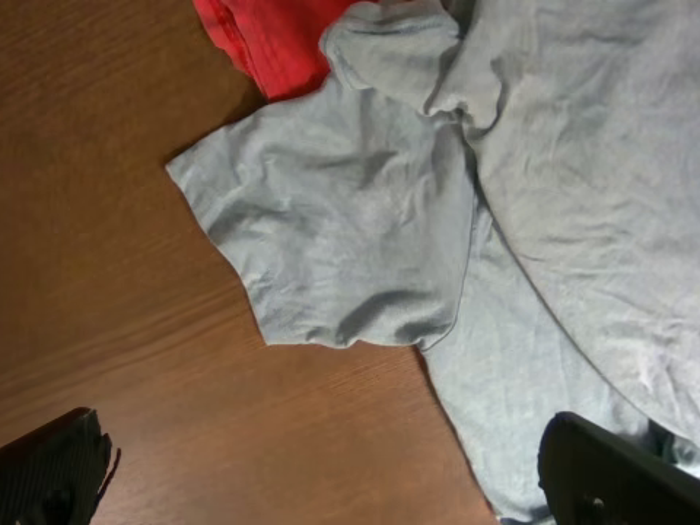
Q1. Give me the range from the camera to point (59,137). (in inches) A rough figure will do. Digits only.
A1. 11

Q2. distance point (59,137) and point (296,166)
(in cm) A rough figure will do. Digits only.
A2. 15

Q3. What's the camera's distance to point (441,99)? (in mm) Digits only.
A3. 238

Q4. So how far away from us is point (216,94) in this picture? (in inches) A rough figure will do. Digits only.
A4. 11

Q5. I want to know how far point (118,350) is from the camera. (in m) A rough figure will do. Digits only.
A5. 0.32

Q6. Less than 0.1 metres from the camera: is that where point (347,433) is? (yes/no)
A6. No.

